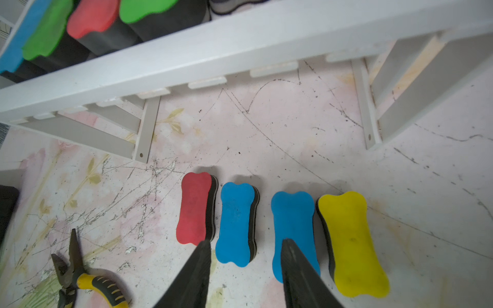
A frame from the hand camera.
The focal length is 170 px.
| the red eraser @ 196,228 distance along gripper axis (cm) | 7 |
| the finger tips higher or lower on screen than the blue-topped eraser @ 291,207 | lower |
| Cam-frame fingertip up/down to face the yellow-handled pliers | down |
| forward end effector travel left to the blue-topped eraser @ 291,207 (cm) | 6 |
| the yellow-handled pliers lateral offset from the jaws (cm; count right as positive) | -21 |
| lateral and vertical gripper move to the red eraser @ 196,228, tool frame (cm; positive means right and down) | -5, 6 |
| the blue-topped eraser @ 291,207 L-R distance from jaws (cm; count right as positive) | 4 |
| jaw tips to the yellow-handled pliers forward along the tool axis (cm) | 6 |
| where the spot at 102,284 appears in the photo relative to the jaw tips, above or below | below |
